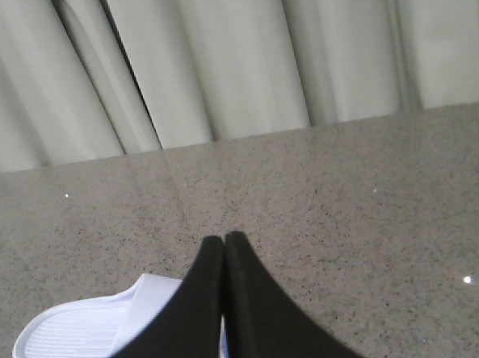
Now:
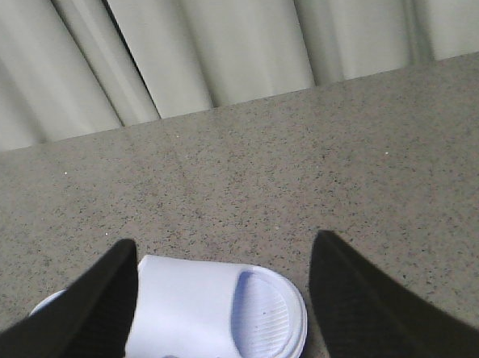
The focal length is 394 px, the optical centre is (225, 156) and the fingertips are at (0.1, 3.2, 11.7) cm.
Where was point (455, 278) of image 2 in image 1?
[435, 308]
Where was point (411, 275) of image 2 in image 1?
[394, 303]
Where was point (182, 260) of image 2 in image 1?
[177, 280]
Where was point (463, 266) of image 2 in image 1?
[442, 297]
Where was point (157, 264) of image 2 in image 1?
[153, 282]
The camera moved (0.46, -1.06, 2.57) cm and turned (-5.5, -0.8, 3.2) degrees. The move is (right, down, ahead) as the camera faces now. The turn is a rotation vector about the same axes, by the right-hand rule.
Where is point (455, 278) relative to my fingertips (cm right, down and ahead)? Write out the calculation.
Same point in image 1: (435, 308)
Lens distortion: small
With the camera's turn undone = (435, 308) rotated by (5.5, 0.8, -3.2) degrees = (443, 255)
Disparity in y = 255 - 278 = -23 px
Pixels from centre = 255 - 156 = 99 px
Depth = (focal length * move down - pixels from centre * move ahead) / disparity = (394 * (-1.06) - 99 * 2.57) / (-23) = (-417.64 - 254.43) / (-23) = -672.07 / (-23) = 29.2 cm
Right of the camera ~ 16.9 cm
Down from the camera ~ 9.0 cm
Offset = (right, down, depth) - fingertips = (16.9, 9.0, 29.2) - (0.1, 3.2, 11.7) = (16.8, 5.8, 17.5) cm
Is that point where the fingertips would close? no
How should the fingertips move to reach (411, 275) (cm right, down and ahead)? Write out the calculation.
Same point in image 1: (394, 303)
Lens distortion: small
With the camera's turn undone = (394, 303) rotated by (5.5, 0.8, -3.2) degrees = (402, 253)
Disparity in y = 253 - 275 = -22 px
Pixels from centre = 253 - 156 = 97 px
Depth = (focal length * move down - pixels from centre * move ahead) / disparity = (394 * (-1.06) - 97 * 2.57) / (-22) = (-417.64 - 249.29) / (-22) = -666.93 / (-22) = 30.3 cm
Right of the camera = (x - centre x) * depth / focal length = (411 - 225) * 30.3 / 394 = 14.3 cm
Down from the camera = (y - centre y) * depth / focal length = (275 - 156) * 30.3 / 394 = 9.2 cm
Offset = (right, down, depth) - fingertips = (14.3, 9.2, 30.3) - (0.1, 3.2, 11.7) = (14.2, 6.0, 18.6) cm
Is that point where the fingertips would close? no
